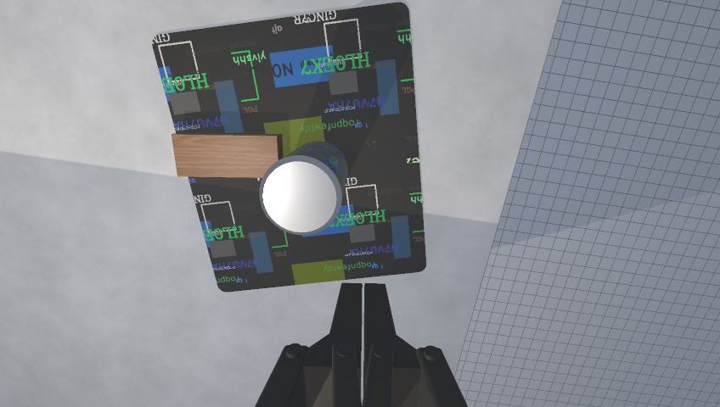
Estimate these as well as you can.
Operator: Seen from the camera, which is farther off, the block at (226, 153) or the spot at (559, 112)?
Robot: the spot at (559, 112)
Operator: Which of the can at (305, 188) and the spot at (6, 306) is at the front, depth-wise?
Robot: the can at (305, 188)
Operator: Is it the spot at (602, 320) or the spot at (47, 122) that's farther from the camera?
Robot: the spot at (602, 320)
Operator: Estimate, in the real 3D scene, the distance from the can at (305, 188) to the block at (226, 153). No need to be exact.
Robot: around 14 cm
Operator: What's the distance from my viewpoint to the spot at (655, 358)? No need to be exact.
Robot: around 157 cm
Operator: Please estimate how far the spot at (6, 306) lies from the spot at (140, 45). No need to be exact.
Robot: around 39 cm
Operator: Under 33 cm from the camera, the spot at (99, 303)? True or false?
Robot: false
